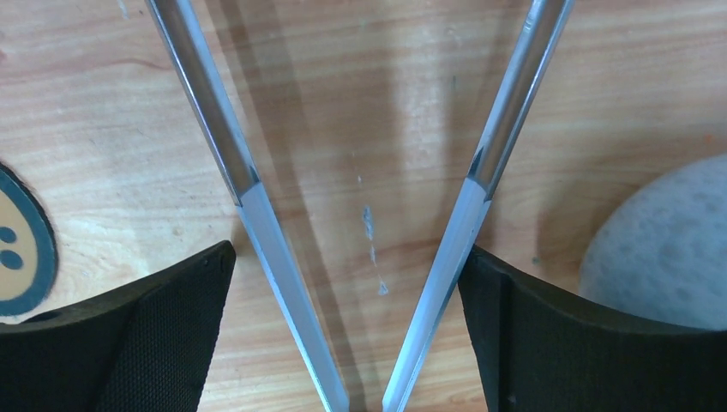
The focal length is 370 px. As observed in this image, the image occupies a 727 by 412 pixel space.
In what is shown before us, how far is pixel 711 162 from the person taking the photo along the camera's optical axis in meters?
0.105

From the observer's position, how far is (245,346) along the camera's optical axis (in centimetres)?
17.3

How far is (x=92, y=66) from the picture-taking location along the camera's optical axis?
0.413ft

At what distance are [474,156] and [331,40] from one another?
0.065 meters

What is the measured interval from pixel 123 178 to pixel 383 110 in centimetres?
10.3

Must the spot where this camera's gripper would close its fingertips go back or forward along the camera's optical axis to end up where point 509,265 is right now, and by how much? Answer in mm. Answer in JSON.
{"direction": "back", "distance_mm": 35}

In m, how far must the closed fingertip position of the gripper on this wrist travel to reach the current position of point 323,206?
0.021

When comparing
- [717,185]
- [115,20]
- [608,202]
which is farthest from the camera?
[608,202]

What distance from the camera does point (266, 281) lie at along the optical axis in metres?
0.159

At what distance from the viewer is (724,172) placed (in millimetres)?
98

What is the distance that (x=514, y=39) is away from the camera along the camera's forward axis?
121 millimetres

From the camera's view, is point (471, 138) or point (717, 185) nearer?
point (717, 185)

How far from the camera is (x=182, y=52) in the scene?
0.375 feet

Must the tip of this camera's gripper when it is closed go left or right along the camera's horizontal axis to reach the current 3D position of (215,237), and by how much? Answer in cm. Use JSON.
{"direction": "left", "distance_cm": 5.3}

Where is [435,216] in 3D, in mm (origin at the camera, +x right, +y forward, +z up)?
(30, 146, -5)

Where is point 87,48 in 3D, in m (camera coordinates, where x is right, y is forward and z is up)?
(-0.093, 0.124, 0.053)

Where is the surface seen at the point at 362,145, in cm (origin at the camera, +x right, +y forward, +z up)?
(0.1, 13.5, 2.1)

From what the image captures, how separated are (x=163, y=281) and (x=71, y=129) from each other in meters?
0.081

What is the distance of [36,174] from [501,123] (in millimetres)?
176

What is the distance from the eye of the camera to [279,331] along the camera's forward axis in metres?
0.170

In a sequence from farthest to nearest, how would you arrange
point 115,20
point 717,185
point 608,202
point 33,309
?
1. point 33,309
2. point 608,202
3. point 115,20
4. point 717,185

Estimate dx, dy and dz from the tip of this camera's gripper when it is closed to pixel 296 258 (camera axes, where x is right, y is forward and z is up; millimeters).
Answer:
(-21, 5, -3)

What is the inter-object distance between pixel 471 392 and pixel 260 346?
0.351 ft

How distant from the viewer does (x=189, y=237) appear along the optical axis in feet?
0.496

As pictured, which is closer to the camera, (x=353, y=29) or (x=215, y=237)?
(x=353, y=29)

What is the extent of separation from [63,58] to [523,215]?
176mm
